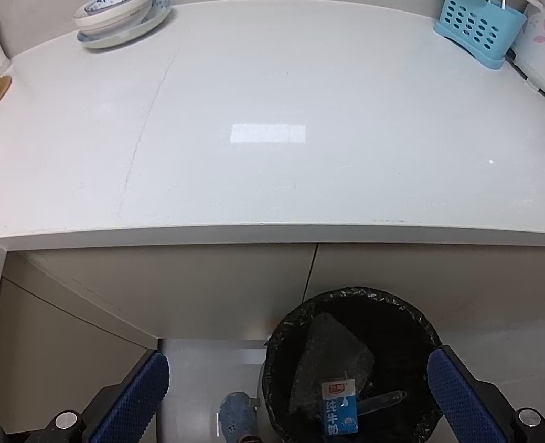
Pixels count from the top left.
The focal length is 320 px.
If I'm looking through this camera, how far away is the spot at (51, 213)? 12.1 in.
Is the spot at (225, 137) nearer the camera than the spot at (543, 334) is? yep
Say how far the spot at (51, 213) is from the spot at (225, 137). Around 8.6 in.
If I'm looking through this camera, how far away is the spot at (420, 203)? It's about 12.0 in away.
